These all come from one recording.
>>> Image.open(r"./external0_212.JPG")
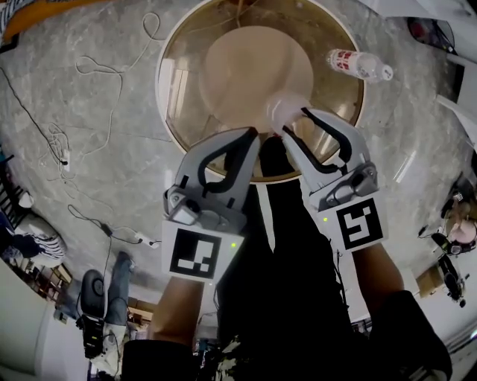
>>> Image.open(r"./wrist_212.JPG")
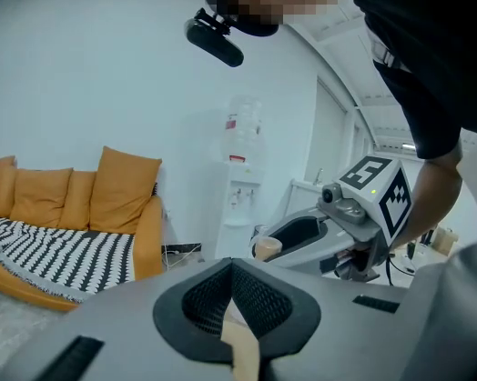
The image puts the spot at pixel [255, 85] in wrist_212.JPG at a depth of 1.199 m.
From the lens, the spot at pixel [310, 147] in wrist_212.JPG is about 2.050 m away.
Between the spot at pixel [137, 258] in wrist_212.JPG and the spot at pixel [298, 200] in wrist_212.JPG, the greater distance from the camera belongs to the spot at pixel [298, 200] in wrist_212.JPG.
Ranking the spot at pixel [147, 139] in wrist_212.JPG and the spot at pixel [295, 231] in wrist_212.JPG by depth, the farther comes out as the spot at pixel [147, 139] in wrist_212.JPG.
